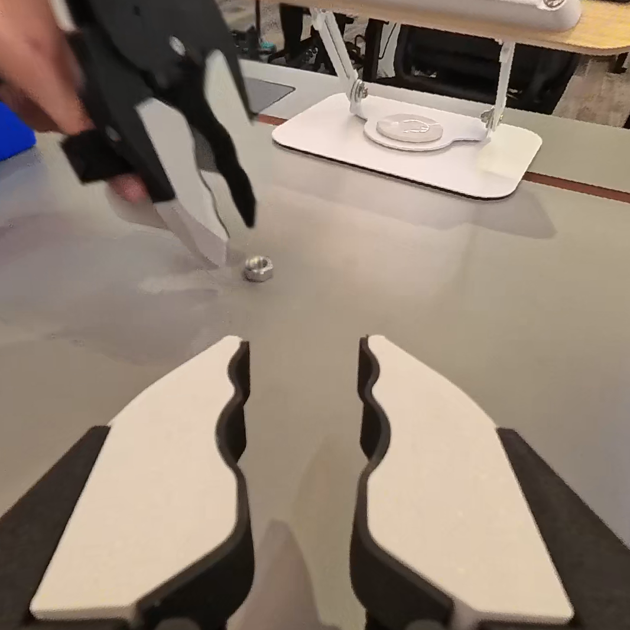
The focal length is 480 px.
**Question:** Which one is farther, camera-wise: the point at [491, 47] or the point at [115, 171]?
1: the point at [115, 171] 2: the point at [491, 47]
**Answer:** 2: the point at [491, 47]

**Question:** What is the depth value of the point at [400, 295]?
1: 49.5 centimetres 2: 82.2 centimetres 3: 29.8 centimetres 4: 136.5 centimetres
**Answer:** 3: 29.8 centimetres

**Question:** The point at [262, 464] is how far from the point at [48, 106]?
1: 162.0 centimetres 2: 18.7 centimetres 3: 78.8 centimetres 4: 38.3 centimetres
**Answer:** 2: 18.7 centimetres

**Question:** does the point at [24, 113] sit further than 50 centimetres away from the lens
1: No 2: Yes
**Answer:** 1: No

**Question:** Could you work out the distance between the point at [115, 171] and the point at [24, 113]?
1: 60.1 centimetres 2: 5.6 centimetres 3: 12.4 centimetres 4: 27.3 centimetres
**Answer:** 2: 5.6 centimetres

